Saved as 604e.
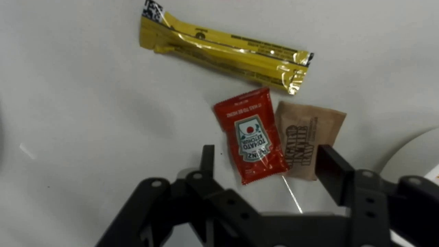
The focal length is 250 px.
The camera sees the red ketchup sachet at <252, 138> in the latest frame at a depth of 174 mm.
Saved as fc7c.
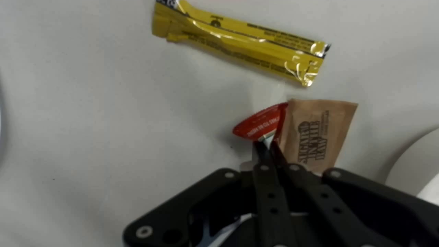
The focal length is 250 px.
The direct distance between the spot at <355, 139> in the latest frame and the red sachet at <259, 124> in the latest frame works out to 88 mm.
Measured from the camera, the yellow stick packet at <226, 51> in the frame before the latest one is 149 mm away.
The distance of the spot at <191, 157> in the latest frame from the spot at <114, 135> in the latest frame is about 56 mm.
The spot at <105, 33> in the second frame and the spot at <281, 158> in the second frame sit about 124 mm from each other.
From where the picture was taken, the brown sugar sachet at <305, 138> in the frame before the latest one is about 188 mm away.
